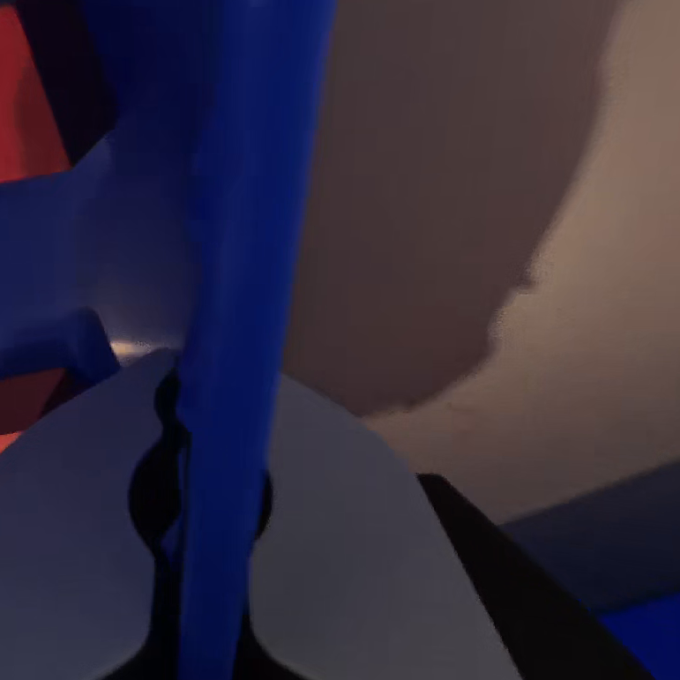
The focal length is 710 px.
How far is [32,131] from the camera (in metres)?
0.11

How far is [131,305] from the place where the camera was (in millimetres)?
154

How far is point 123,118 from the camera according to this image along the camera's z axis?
0.13 metres

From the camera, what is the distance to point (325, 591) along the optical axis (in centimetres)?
7.8

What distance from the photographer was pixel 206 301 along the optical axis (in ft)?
0.20

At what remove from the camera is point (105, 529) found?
8.2 centimetres
